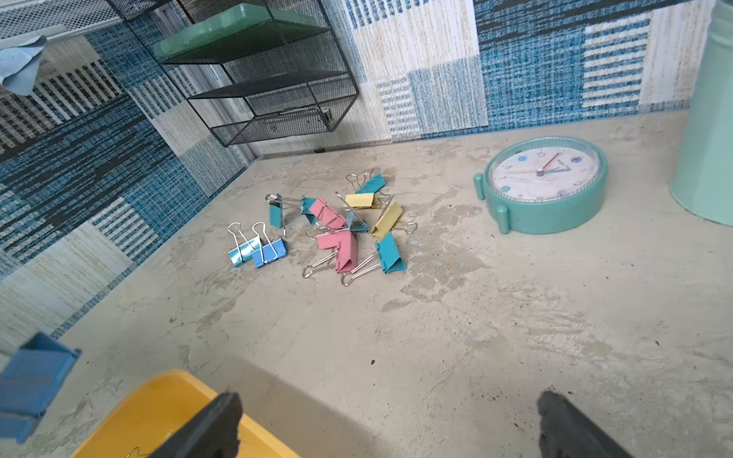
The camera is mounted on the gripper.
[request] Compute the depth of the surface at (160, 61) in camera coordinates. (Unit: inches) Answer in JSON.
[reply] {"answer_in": 24.2}
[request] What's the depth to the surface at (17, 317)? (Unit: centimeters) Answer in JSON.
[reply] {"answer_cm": 58.0}
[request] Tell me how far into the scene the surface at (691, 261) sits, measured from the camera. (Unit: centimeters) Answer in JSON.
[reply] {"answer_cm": 24.6}
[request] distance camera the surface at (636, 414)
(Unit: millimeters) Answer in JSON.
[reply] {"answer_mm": 193}
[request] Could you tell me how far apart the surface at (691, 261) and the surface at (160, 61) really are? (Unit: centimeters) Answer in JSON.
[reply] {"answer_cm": 81.3}
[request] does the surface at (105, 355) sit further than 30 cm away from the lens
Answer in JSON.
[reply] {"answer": true}
